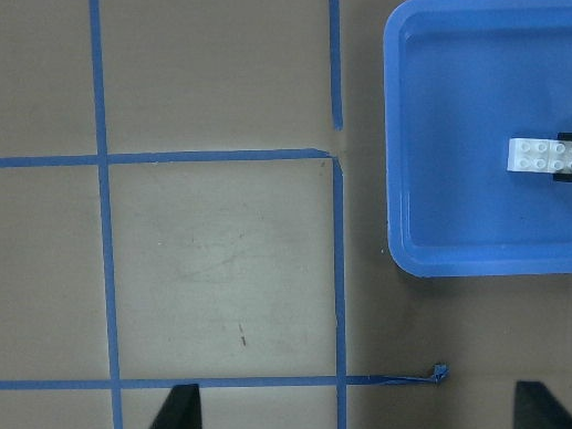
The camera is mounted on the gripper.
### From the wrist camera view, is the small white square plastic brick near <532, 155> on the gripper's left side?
no

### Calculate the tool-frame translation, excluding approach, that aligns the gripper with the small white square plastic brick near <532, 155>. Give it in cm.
right 19 centimeters; up 7 centimeters

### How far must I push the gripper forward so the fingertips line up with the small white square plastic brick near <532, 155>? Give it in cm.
~35 centimeters

